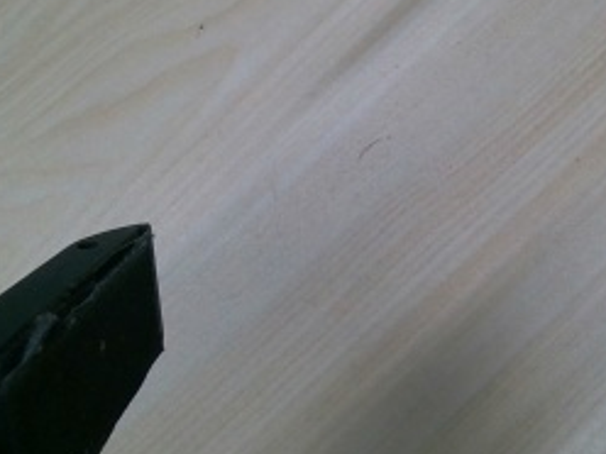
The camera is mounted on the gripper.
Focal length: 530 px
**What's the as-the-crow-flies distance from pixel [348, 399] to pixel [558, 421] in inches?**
Straight-line distance, pixel [348, 399] to pixel [558, 421]: 2.3 inches.

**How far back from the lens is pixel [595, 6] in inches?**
From the viewpoint of this photo, pixel [595, 6] is 6.3 inches away.

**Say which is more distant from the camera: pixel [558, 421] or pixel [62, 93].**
From the camera's viewpoint, the farther of pixel [558, 421] and pixel [62, 93] is pixel [62, 93].

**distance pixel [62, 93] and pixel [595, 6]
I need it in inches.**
The real-world distance between pixel [62, 93] and pixel [595, 6] is approximately 7.2 inches.

